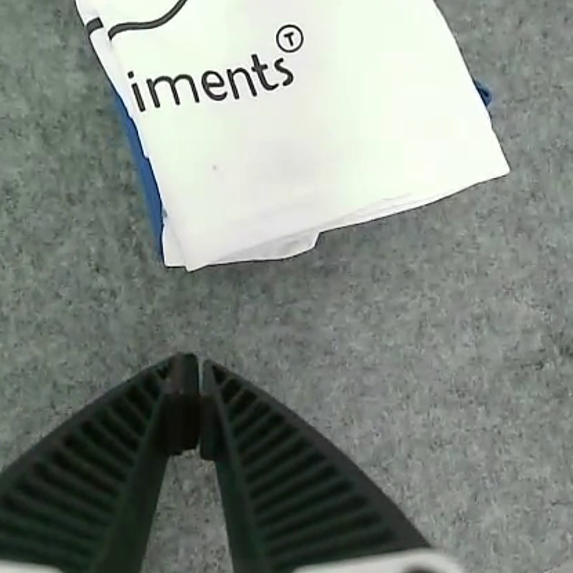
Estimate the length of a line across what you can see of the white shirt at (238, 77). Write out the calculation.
Physical size ≈ 14.3 cm
Edge pixels: (122, 116), (439, 11)
Size in the image = √((439 − 122)² + (116 − 11)²) = 334 px
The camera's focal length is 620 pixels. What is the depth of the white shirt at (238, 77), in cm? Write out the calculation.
Distance from the camera = focal length × physical size ÷ size in the image = 620 × 14.3 ÷ 334 = 26.5 cm
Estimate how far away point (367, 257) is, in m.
0.30
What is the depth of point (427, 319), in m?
0.30
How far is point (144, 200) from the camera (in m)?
0.28
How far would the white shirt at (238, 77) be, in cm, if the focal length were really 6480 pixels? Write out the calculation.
Distance from the camera = focal length × physical size ÷ size in the image = 6480 × 14.3 ÷ 334 = 277.4 cm
